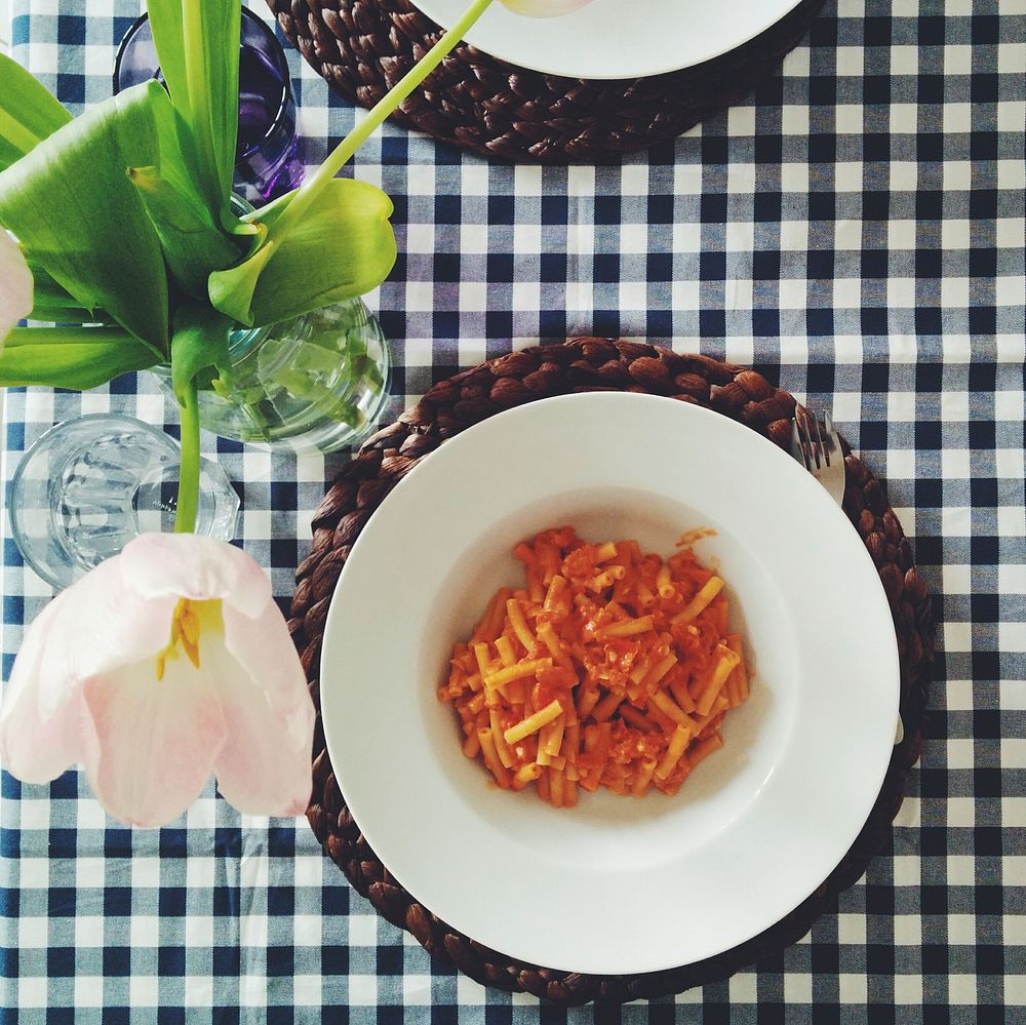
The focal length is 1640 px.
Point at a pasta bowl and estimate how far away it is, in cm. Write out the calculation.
Position in the image: (607, 836)
Endpoints: (501, 414), (718, 951)
Size in pixels = √((718 − 501)² + (951 − 414)²) = 579 px
True size ≈ 29.1 cm
Depth = focal length × true size ÷ size in pixels = 1640 × 29.1 ÷ 579 = 82.4 cm
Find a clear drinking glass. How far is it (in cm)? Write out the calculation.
Position in the image: (105, 494)
Endpoints: (8, 510), (226, 475)
Size in pixels = √((226 − 8)² + (510 − 475)²) = 221 px
True size ≈ 11.7 cm
Depth = focal length × true size ÷ size in pixels = 1640 × 11.7 ÷ 221 = 86.8 cm
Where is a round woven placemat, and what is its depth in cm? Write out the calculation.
Position in the image: (541, 384)
Endpoints: (582, 343), (613, 999)
Size in pixels = √((613 − 582)² + (999 − 343)²) = 657 px
True size ≈ 34.8 cm
Depth = focal length × true size ÷ size in pixels = 1640 × 34.8 ÷ 657 = 86.9 cm
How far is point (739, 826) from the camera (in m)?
0.82
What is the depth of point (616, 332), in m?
0.88
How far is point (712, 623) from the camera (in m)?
0.85
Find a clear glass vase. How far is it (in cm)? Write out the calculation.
Position in the image: (302, 381)
Endpoints: (172, 397), (388, 354)
Size in pixels = √((388 − 172)² + (397 − 354)²) = 220 px
True size ≈ 10.8 cm
Depth = focal length × true size ÷ size in pixels = 1640 × 10.8 ÷ 220 = 80.5 cm
